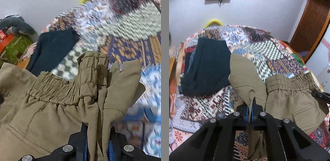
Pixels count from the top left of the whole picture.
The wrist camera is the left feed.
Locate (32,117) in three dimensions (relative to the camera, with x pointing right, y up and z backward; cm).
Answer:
(-6.9, -5.1, -17.1)

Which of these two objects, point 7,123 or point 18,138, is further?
point 7,123

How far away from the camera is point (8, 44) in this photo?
140.3 centimetres

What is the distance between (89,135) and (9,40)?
170.3 cm

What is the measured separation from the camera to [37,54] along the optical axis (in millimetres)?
544

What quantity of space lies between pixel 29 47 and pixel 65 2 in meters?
0.693

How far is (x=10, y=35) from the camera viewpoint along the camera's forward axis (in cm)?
145.1

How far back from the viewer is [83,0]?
128.8 centimetres

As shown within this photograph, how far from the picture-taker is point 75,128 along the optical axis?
14.0 centimetres

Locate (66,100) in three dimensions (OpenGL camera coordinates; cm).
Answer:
(-1.9, -2.6, -17.0)

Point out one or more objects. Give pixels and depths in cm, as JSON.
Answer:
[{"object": "elastic waistband", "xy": [57, 88], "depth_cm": 19.5}]

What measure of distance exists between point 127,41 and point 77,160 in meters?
0.341

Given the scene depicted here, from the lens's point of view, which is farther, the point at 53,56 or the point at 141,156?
the point at 53,56

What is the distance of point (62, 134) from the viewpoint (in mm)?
140

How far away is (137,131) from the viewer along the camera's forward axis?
15.7cm

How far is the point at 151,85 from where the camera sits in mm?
214

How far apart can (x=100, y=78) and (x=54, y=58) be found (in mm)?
355

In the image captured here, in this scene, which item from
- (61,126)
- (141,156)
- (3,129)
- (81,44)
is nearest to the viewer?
(141,156)
